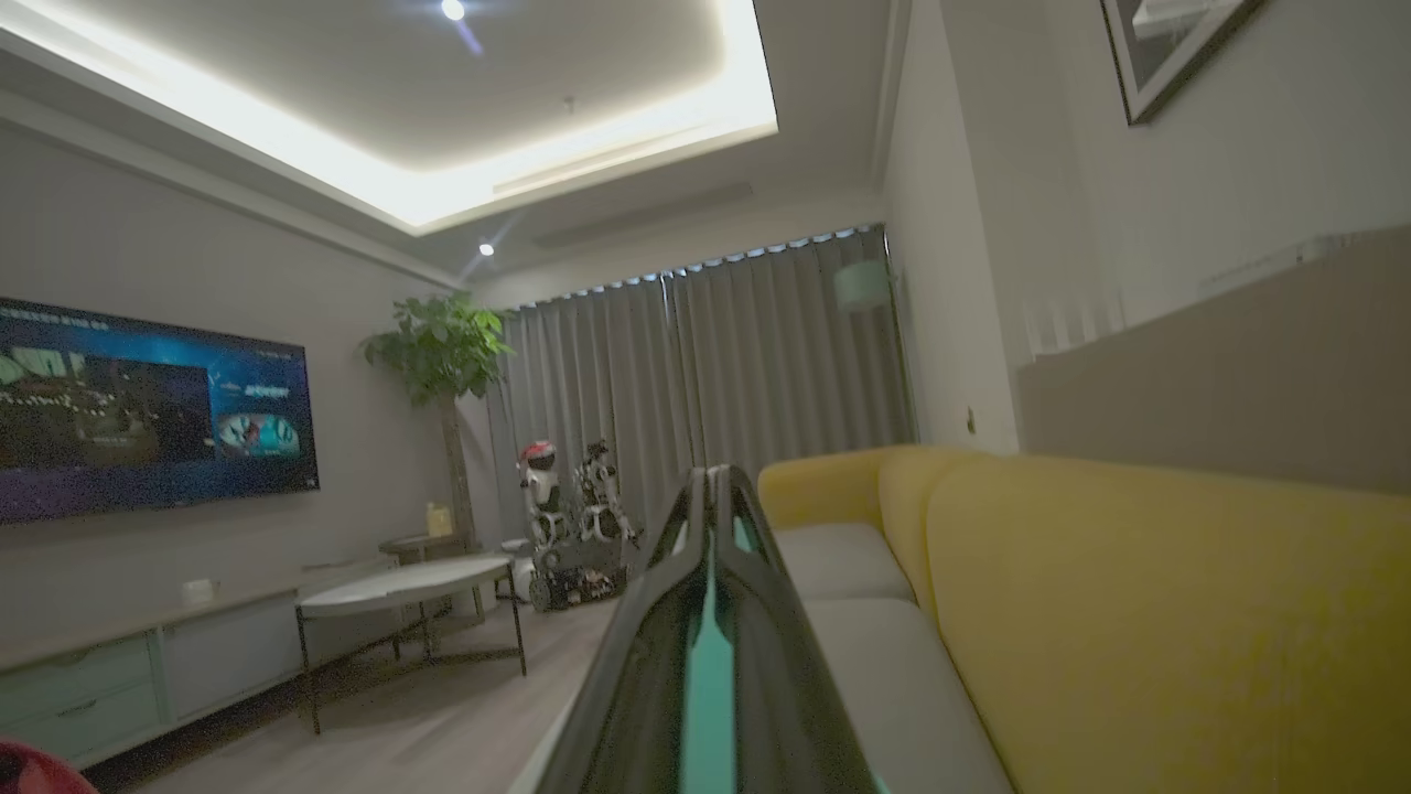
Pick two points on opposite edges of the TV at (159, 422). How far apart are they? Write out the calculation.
Physical size ≈ 71.4 cm
Edge pixels: (159, 323), (159, 507)
Apparent size = 507 - 323 = 184 px
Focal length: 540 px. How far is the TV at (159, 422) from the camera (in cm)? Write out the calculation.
Distance = focal length × physical size / apparent size = 540 × 71.4 / 184 = 209.5 cm
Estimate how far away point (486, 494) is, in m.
4.054
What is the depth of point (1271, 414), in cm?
61.9
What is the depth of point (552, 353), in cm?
407.3
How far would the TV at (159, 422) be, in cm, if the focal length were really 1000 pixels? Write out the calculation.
Distance = focal length × physical size / apparent size = 1000 × 71.4 / 184 = 388.0 cm
